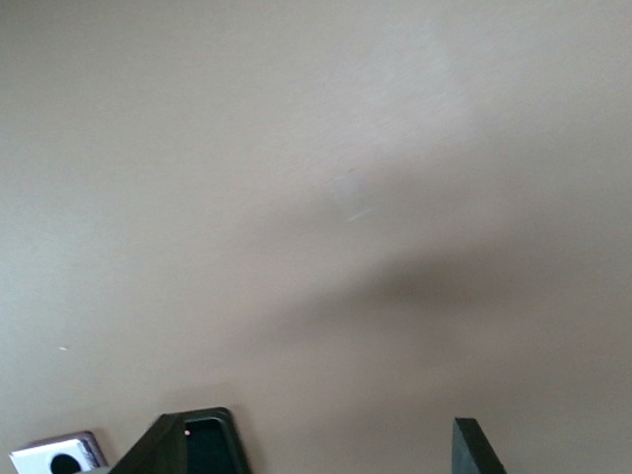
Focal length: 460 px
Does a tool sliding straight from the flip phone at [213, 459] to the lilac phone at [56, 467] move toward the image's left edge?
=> yes
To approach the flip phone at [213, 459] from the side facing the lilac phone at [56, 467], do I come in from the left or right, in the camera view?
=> left
